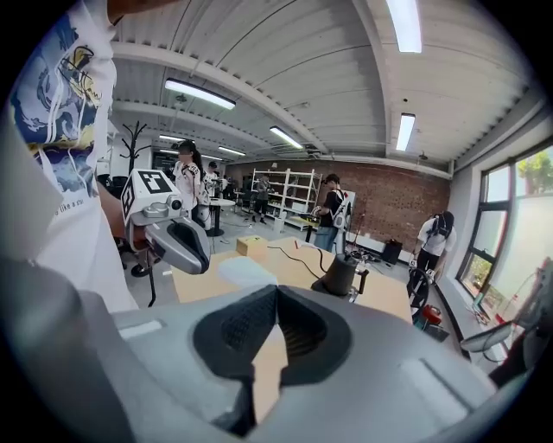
depth reading for point <314, 226>: 2.15 metres.
distance from camera to point <260, 170>: 5.46 metres.
distance from camera to point <294, 201>: 4.52 metres.
estimated depth of point <371, 300>: 0.48 metres.
